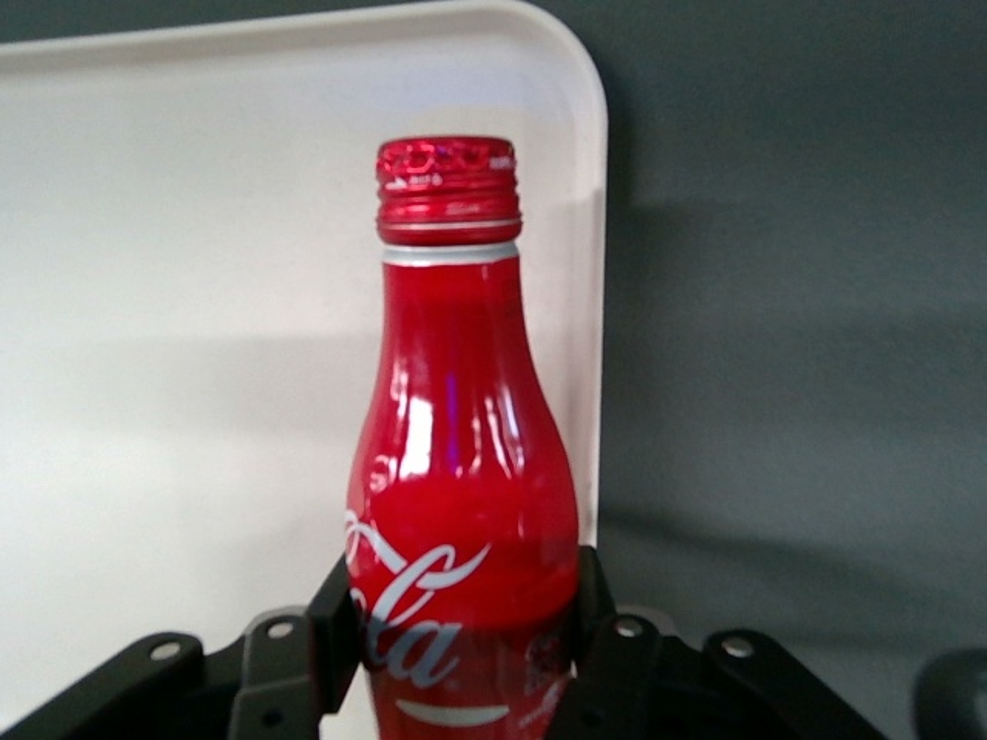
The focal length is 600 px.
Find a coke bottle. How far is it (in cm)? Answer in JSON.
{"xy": [460, 500], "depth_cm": 11.2}
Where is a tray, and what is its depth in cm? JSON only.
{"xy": [190, 276], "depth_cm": 20.0}
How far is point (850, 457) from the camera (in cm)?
16.9
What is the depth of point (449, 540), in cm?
11.3
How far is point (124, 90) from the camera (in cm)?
19.6
